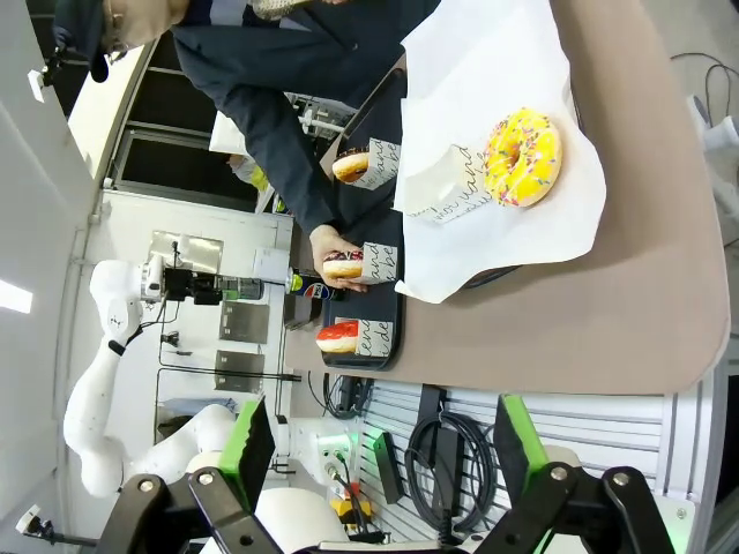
- Distance, the spot at pixel 273,367 to the spot at pixel 356,381 in mm? Format: JSON
- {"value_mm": 2687}
- distance the spot at pixel 163,98 and the spot at pixel 599,22
Use mm. Format: JSON
- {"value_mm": 4174}
- Guess how far the spot at pixel 274,307 is from the lens. Use mm. Format: JSON
- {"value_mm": 3607}
- how far apart the spot at pixel 163,501 and the spot at pixel 458,107
Use mm. Format: JSON
- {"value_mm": 479}
- Which object lies further away from the lens, the spot at pixel 163,98 or the spot at pixel 458,107? Format: JSON
- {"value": "spot at pixel 163,98"}
- Is it the case that the spot at pixel 163,501 lies farther from the camera than the spot at pixel 599,22? Format: JSON
- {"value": false}
- What margin of depth does the spot at pixel 273,367 have over the spot at pixel 356,381 in mm? Format: JSON
- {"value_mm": 2516}
